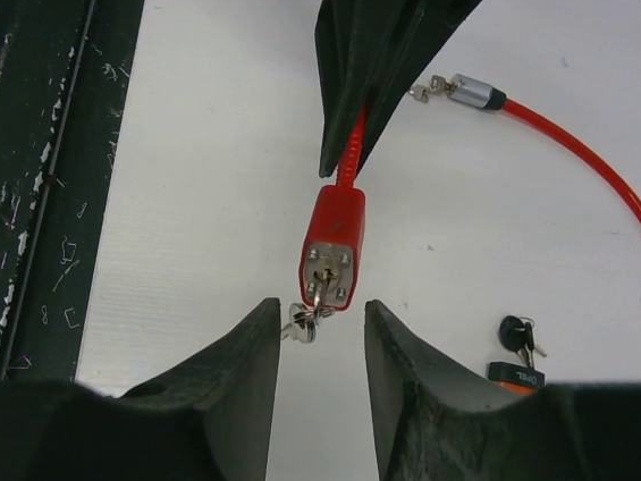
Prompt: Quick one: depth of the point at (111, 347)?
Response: 0.288 m

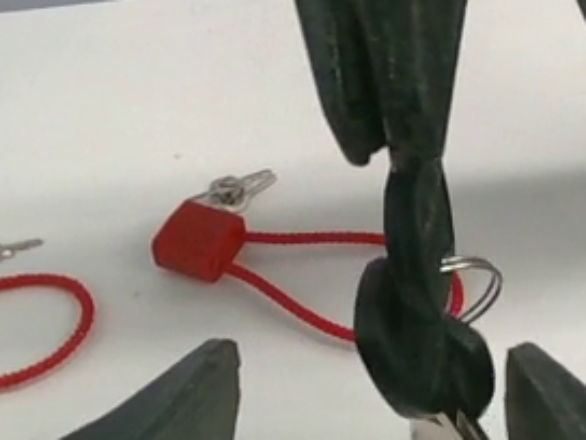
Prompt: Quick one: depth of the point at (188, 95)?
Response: 0.494 m

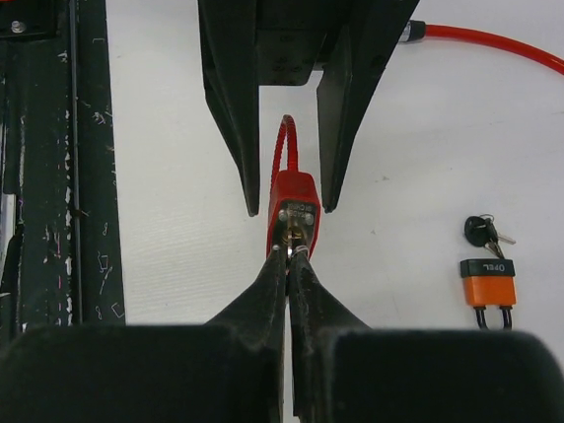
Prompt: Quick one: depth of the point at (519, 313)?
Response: 0.354 m

